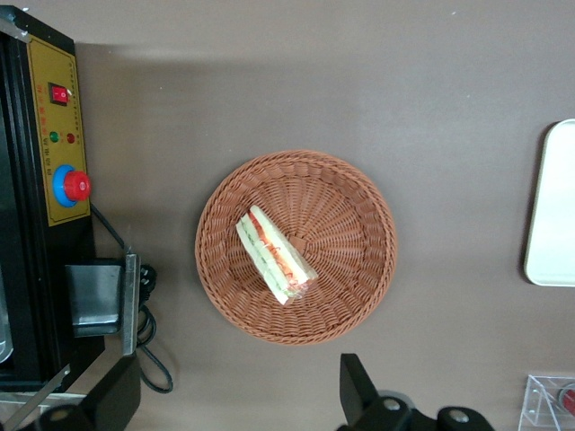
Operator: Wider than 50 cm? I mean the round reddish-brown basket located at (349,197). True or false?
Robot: False.
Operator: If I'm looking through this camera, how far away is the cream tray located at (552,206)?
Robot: Maybe 54.9 cm.
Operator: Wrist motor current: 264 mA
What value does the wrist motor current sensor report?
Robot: 264 mA
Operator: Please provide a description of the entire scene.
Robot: A round woven basket holding a sandwich rests on a plain grey surface. A black machine with a yellow control panel stands on the left, and part of a white, rounded-corner object is visible on the right. Dark gripper parts appear along the bottom edge, and a clear container is partly visible in the lower right corner.
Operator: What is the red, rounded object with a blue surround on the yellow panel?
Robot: It is a control knob or button on the machine.
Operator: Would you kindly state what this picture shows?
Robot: The picture shows a workspace viewed from above, with food in a woven container between a black machine and a pale flat item.
